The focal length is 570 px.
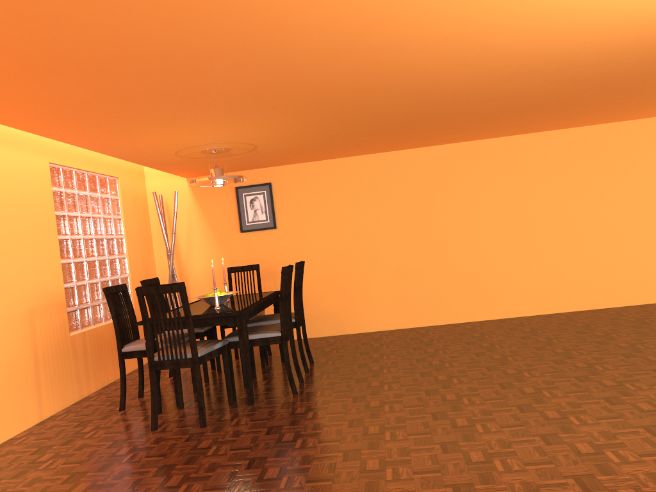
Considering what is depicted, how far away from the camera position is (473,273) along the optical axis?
5.43m

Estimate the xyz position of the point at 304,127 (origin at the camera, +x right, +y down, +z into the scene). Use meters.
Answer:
(-0.16, -0.81, 3.85)

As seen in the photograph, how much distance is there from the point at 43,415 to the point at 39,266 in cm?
96

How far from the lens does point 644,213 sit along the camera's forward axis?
208 inches

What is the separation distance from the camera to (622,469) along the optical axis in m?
2.03

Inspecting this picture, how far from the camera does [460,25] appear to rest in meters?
2.25

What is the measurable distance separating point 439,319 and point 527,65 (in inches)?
118

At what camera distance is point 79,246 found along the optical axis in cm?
435

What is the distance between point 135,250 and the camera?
17.4ft

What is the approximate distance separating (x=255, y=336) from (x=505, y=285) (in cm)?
284

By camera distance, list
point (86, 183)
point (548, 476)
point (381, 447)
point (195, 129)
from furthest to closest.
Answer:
point (86, 183), point (195, 129), point (381, 447), point (548, 476)

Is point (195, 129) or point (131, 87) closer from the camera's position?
point (131, 87)

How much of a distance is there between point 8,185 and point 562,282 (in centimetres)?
464

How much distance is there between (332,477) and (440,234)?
353 centimetres

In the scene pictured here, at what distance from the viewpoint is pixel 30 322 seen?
3621 mm

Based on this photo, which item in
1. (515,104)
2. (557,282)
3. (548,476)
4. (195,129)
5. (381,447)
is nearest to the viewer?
(548,476)

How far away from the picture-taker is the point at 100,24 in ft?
6.05

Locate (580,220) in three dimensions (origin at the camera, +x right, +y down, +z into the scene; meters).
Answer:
(2.37, -0.24, 5.33)

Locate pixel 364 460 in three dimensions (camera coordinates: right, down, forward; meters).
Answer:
(0.15, 0.90, 2.38)

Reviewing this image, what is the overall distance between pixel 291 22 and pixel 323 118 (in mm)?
1648

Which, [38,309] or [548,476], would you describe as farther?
[38,309]

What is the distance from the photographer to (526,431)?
249cm

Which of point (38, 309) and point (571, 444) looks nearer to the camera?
point (571, 444)
